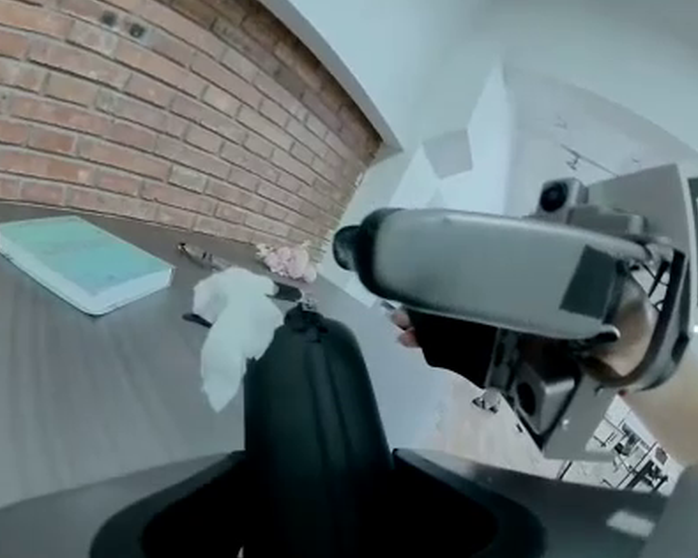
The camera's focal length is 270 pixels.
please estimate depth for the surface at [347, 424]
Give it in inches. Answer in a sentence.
The camera is separated from the surface at [347, 424] by 3.6 in.
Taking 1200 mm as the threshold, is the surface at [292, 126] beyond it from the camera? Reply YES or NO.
NO
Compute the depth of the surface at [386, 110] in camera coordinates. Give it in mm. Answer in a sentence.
From the viewpoint of this photo, the surface at [386, 110] is 982 mm away.
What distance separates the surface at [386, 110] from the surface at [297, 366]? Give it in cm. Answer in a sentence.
The straight-line distance between the surface at [386, 110] and the surface at [297, 366] is 113.5 cm.
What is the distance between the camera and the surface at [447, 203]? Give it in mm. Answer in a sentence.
Measured from the camera, the surface at [447, 203] is 2105 mm away.
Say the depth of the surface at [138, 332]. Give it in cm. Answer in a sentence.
The surface at [138, 332] has a depth from the camera of 25.4 cm.
